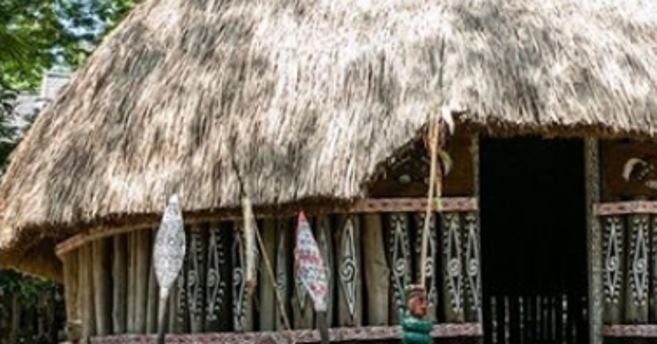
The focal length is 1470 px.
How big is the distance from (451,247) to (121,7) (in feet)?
33.7

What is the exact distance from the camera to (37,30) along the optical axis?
19.1 meters

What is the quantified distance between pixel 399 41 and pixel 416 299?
7.33 feet

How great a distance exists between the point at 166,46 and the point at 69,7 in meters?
8.45

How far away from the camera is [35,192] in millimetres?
11462

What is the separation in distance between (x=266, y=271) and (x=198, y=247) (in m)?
0.65

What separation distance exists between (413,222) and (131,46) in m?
3.00

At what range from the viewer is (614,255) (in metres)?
10.6

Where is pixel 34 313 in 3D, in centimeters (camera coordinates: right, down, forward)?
(-411, 197, 2093)

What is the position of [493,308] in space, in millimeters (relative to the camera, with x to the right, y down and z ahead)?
(1623, 1341, 14402)

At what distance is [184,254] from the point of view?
1021cm

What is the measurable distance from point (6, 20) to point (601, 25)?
9.69 m

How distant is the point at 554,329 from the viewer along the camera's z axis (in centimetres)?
1422

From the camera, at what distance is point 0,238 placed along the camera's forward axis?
39.7 feet

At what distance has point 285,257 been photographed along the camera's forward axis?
10.5 meters

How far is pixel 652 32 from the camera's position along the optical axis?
1068 cm

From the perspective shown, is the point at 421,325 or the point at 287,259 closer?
the point at 421,325

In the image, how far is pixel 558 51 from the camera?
1031 centimetres

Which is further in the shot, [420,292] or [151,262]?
[151,262]

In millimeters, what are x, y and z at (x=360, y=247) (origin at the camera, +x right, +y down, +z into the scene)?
(230, 531, 10417)

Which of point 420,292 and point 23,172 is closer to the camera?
point 420,292
